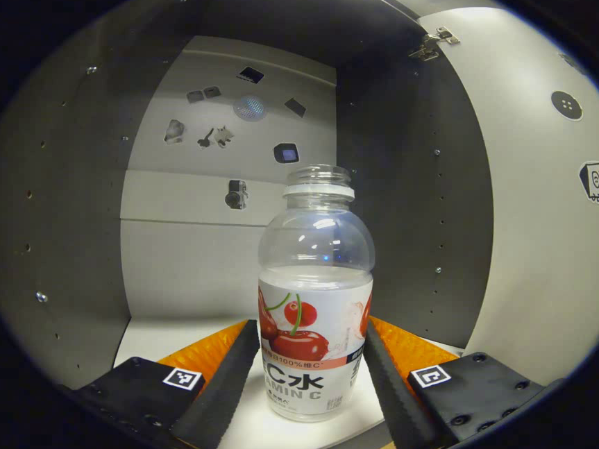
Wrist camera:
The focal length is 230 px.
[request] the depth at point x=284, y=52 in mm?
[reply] 376
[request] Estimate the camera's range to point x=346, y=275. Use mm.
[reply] 106
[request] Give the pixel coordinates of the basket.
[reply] not found
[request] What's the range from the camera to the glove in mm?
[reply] no glove visible
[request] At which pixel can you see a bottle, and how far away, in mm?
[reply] x=313, y=301, 99 millimeters
